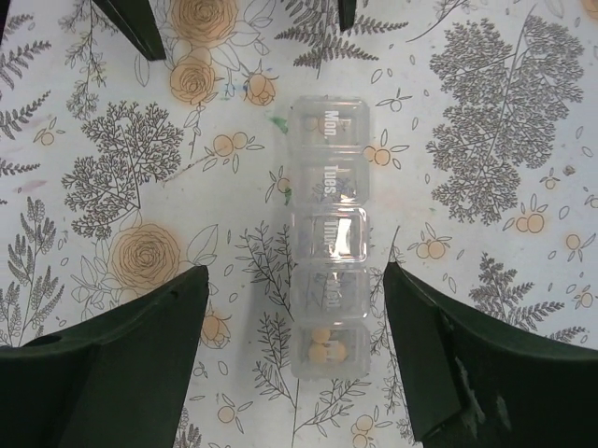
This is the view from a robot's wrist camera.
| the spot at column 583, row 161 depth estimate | 21.1 cm |
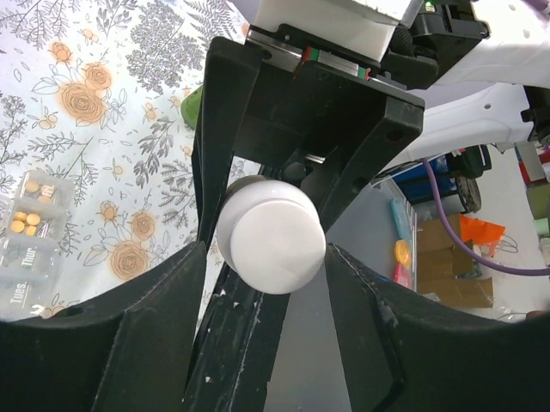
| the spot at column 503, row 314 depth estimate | 190.4 cm |
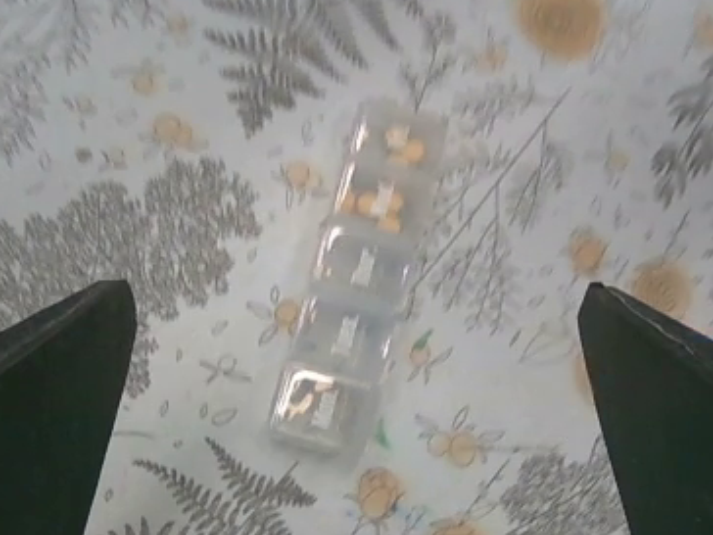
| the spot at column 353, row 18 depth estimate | 35.3 cm |
